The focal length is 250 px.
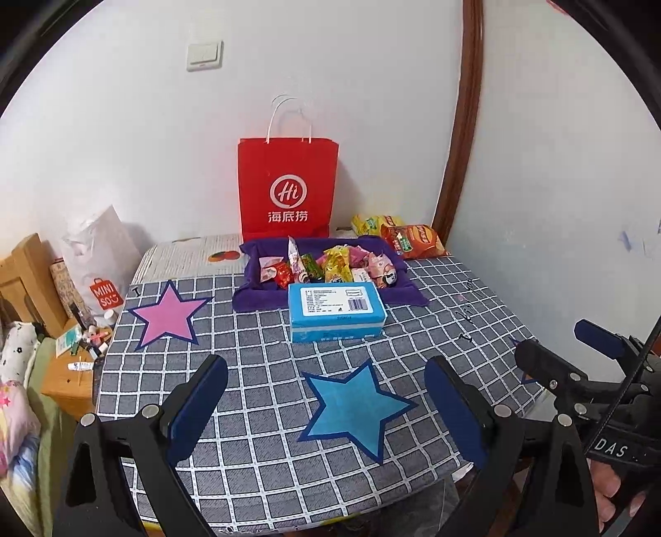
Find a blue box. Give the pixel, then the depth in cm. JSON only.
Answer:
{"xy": [337, 310], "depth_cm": 40.4}

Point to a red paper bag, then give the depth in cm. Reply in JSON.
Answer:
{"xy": [287, 190], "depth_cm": 55.0}

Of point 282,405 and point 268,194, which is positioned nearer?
point 282,405

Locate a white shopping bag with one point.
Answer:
[101,264]

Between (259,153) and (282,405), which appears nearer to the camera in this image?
(282,405)

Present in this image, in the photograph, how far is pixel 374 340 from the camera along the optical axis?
0.427m

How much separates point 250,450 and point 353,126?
75.8cm

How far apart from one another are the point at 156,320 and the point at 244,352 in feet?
0.657

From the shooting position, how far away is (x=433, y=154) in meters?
0.724

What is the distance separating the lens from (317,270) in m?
0.528

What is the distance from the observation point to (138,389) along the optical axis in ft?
0.941

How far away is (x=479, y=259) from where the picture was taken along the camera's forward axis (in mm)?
754

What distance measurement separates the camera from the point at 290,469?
9.69 inches

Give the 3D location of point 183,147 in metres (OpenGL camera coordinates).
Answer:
(-0.362, 0.356, -0.500)

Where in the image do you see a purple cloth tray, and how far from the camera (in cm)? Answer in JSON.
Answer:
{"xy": [256, 298], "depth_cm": 45.1}

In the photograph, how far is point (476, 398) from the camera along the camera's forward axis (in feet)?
0.244

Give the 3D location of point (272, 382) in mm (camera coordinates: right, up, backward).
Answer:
(-78, -139, -348)

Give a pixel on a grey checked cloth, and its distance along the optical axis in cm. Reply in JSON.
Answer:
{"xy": [434, 331], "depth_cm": 46.0}

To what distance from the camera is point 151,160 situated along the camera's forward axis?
1.595ft

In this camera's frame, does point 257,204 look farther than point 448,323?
Yes

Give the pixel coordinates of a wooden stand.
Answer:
[70,380]

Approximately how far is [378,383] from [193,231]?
0.627 metres

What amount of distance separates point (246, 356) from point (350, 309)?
0.604ft
